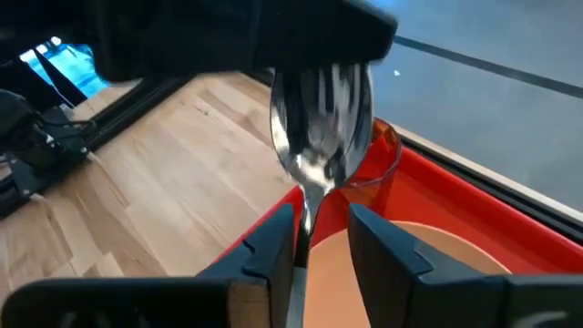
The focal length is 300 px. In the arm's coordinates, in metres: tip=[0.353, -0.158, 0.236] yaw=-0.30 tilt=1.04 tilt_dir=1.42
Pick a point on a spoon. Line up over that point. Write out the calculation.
Spoon: pixel (321, 108)
Where the gripper would land: (325, 214)
Gap right in the picture ≈ 0.004 m
Gap up in the picture ≈ 0.020 m
Picture right, in the arm's axes = (cos(yaw), sin(yaw)) = (cos(-0.30), sin(-0.30)) = (0.955, -0.296)
Picture up, in the arm's axes = (-sin(yaw), cos(yaw)) = (0.296, 0.955)
Move = gap right * picture right + gap up * picture up = 0.004 * (0.955, -0.296) + 0.020 * (0.296, 0.955) = (0.010, 0.018) m
Goal = tip + move = (0.353, -0.158) + (0.010, 0.018) = (0.363, -0.140) m
Length of the move = sqrt(0.010^2 + 0.018^2) = 0.021 m
Lined up before moving (within 0.02 m)? 0.021 >= 0.02, so no
